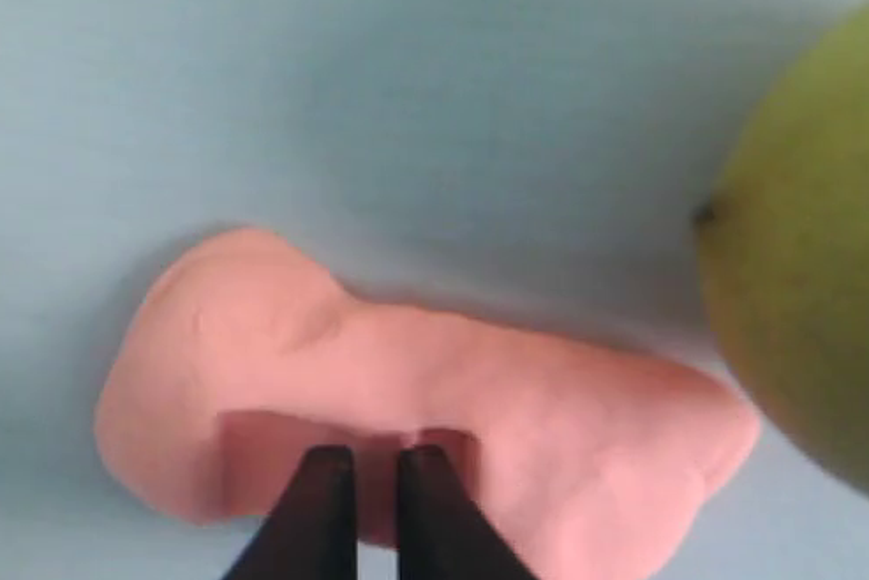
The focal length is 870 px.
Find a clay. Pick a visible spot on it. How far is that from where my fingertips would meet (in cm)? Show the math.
Where the fingertips would meet: at (380, 513), depth ≈ 12.0 cm
Clay: at (589, 448), depth ≈ 12.0 cm
Ahead = object depth - fingertip depth = 12.0 - 12.0 = 0.0 cm
Right of the fingertips ≈ 2.9 cm
Down from the fingertips ≈ -0.9 cm
Total distance = √(ahead² + right² + down²) = √(0.0² + 2.9² + (-0.9)²) = 3.0 cm
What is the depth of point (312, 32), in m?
0.118
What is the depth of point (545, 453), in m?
0.120
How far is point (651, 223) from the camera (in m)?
0.121
